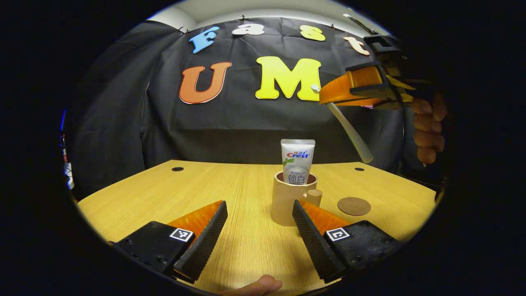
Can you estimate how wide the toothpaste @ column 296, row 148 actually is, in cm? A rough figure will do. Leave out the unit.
4

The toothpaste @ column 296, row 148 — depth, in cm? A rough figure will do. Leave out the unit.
17

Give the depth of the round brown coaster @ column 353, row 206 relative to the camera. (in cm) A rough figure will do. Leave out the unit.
23

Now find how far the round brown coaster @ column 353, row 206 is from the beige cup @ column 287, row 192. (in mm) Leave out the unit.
197

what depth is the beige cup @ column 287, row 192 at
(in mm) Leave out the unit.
184

